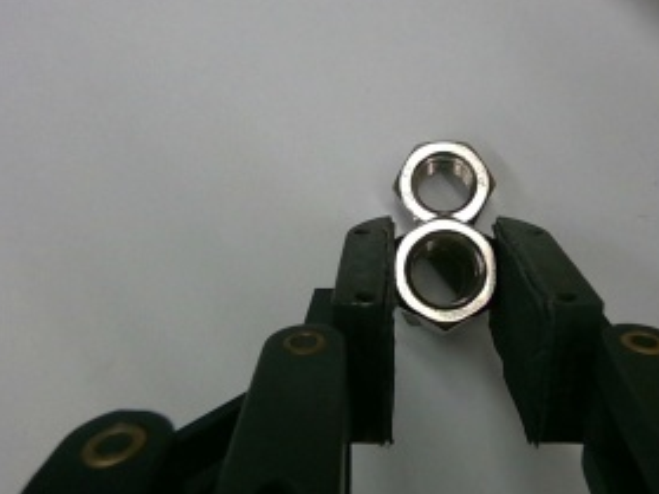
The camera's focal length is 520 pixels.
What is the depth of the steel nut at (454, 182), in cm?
10.5
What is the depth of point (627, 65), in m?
0.133
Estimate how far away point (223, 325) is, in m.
0.125
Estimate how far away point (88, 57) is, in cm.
14.5
